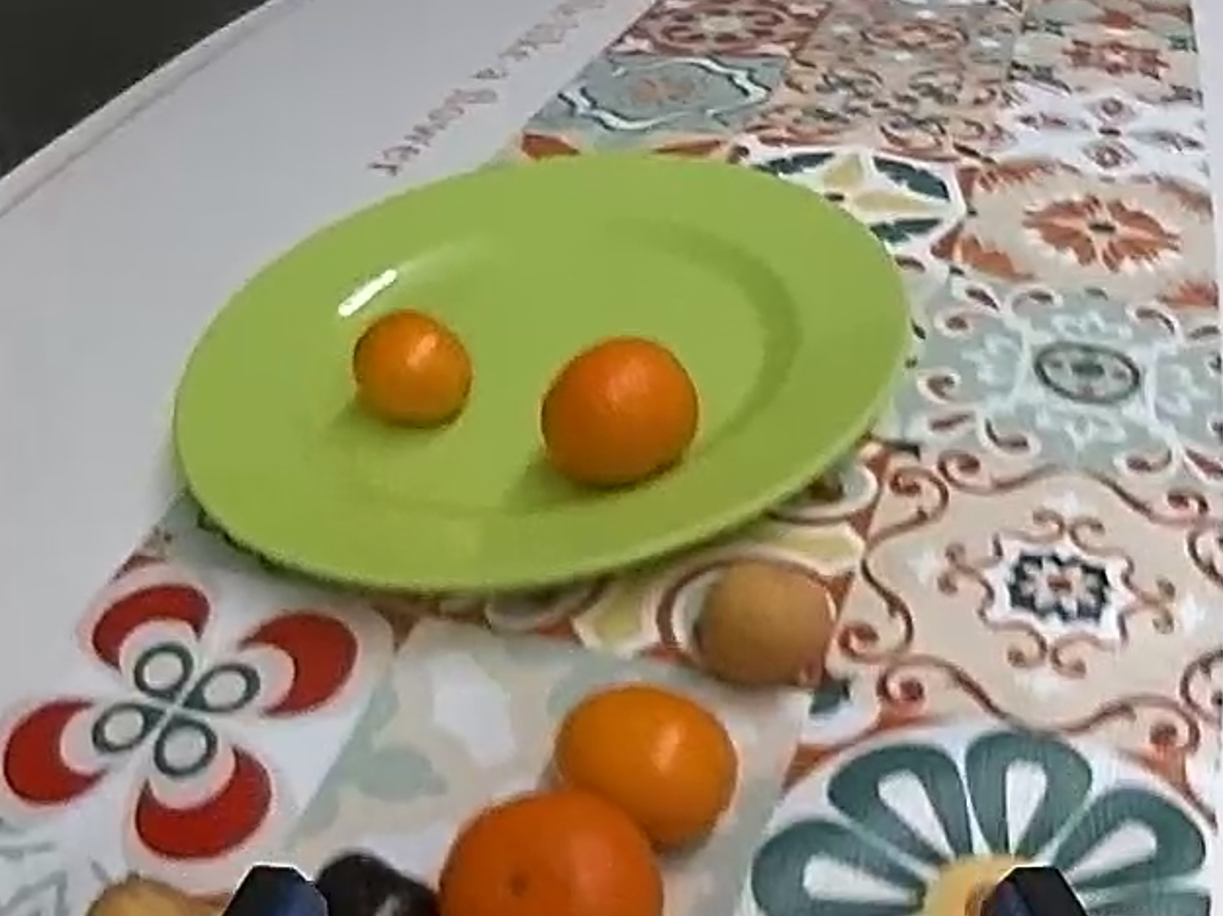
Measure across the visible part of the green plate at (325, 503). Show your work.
True size ≈ 21.7 cm
Opposite edges: (172, 453), (905, 290)
Size in the image = √((905 − 172)² + (453 − 290)²) = 751 px
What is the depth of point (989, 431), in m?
0.326
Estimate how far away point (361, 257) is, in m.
0.400
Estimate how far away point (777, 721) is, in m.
0.262
